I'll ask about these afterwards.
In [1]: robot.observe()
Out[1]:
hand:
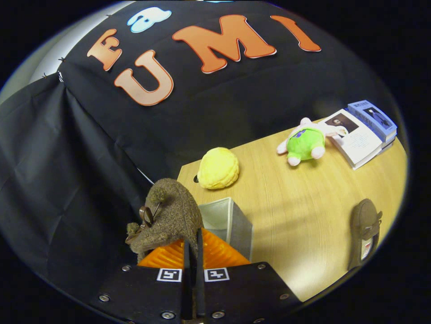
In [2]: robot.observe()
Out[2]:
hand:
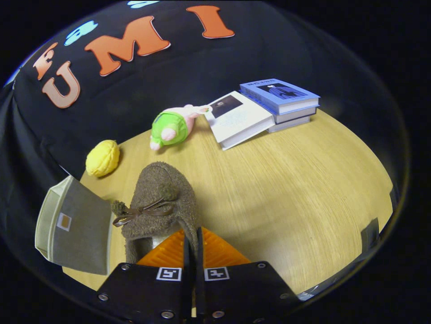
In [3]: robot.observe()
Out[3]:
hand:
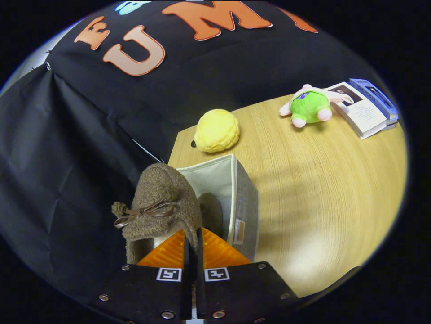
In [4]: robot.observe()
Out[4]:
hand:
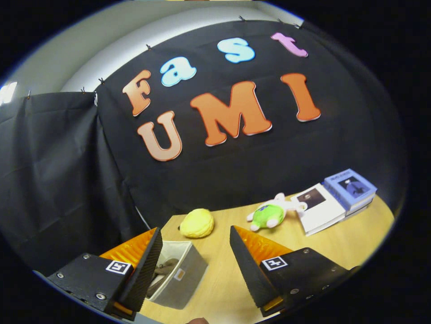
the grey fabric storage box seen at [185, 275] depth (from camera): 26.3cm.
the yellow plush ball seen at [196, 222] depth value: 56.4cm.
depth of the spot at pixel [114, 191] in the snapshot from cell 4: 80.5cm.
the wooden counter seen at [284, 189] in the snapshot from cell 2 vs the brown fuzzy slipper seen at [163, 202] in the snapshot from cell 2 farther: The wooden counter.
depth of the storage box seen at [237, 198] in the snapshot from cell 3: 20.3cm.
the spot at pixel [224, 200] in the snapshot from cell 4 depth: 84.3cm.
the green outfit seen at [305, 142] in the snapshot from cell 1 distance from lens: 37.0cm.
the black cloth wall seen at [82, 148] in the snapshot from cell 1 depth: 57.0cm.
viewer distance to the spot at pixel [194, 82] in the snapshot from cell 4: 70.6cm.
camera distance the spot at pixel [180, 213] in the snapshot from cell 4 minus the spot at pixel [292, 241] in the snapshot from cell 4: 56.8cm.
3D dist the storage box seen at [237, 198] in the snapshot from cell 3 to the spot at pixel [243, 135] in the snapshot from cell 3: 36.0cm.
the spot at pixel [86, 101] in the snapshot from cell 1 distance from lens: 58.6cm.
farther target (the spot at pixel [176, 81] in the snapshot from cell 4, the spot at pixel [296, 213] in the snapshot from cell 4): The spot at pixel [176, 81] in the snapshot from cell 4.
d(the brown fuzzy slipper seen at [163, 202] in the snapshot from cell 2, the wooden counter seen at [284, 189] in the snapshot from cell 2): 22.9cm.
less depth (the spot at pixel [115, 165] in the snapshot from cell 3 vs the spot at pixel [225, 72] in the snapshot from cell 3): The spot at pixel [225, 72] in the snapshot from cell 3.
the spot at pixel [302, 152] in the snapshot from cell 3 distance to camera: 35.8cm.
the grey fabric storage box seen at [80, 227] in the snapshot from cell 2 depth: 18.5cm.
